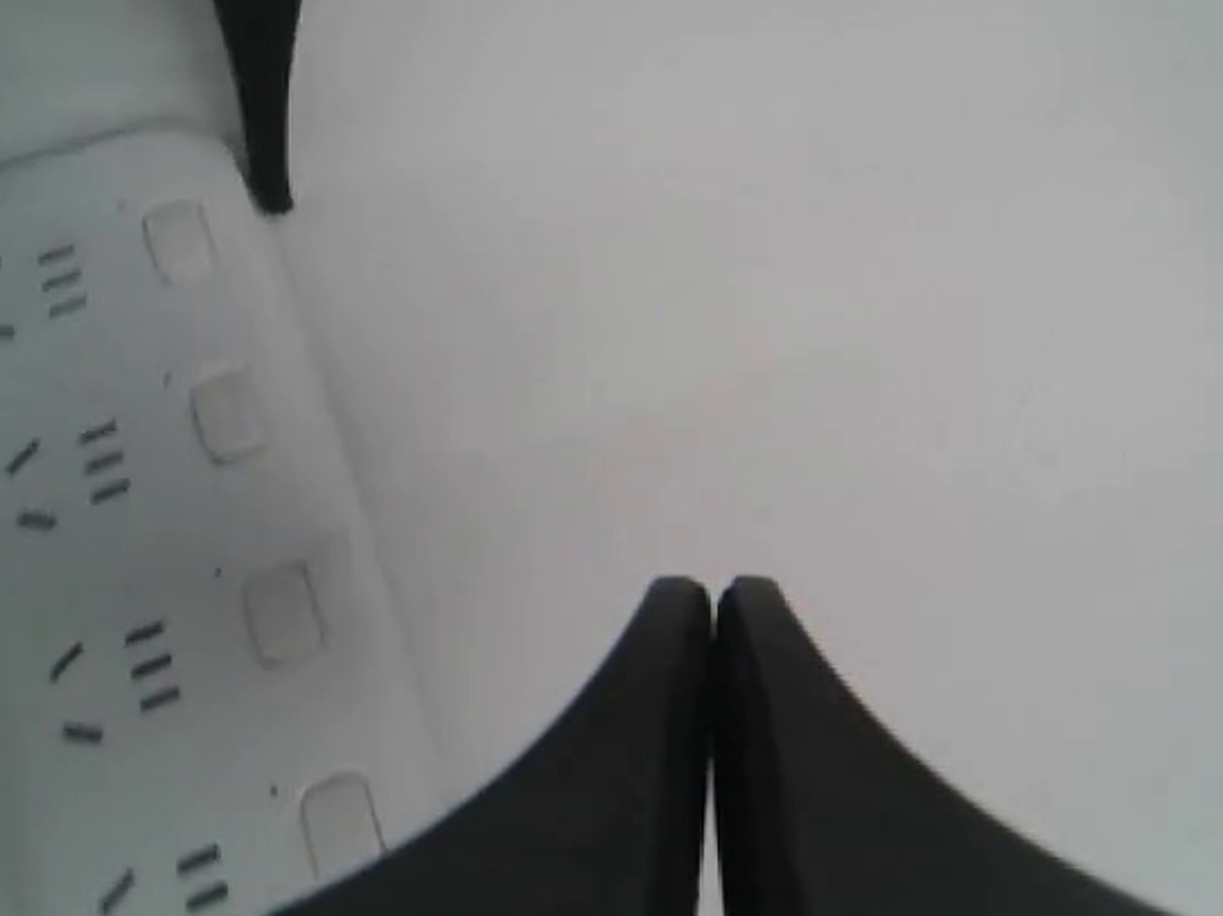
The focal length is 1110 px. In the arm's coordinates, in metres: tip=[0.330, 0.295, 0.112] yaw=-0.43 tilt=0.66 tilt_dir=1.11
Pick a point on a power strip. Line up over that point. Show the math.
Power strip: at (195, 682)
Going straight down, the gripper lands at: (671, 739)
Error right in the picture: about -0.092 m
Error up in the picture: about 0.008 m
Picture right, in the arm's axes = (cos(yaw), sin(yaw)) = (cos(-0.43), sin(-0.43)) = (0.909, -0.417)
Picture up, in the arm's axes = (-sin(yaw), cos(yaw)) = (0.417, 0.909)
Move = error right * picture right + error up * picture up = -0.092 * (0.909, -0.417) + 0.008 * (0.417, 0.909) = (-0.080, 0.046) m
Target = tip + move = (0.330, 0.295) + (-0.080, 0.046) = (0.250, 0.341) m
Length of the move = sqrt((-0.080)^2 + 0.046^2) = 0.092 m
Already lined up (within 0.02 m)? 0.092 >= 0.02, so no
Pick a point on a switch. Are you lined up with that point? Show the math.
Switch: at (174, 226)
Going straight down, the gripper lands at: (671, 739)
Error right in the picture: about -0.112 m
Error up in the picture: about 0.105 m
Picture right, in the arm's axes = (cos(yaw), sin(yaw)) = (cos(-0.43), sin(-0.43)) = (0.909, -0.417)
Picture up, in the arm's axes = (-sin(yaw), cos(yaw)) = (0.417, 0.909)
Move = error right * picture right + error up * picture up = -0.112 * (0.909, -0.417) + 0.105 * (0.417, 0.909) = (-0.058, 0.142) m
Target = tip + move = (0.330, 0.295) + (-0.058, 0.142) = (0.272, 0.437) m
Length of the move = sqrt((-0.058)^2 + 0.142^2) = 0.153 m
Lined up (within 0.02 m)? 0.153 >= 0.02, so no
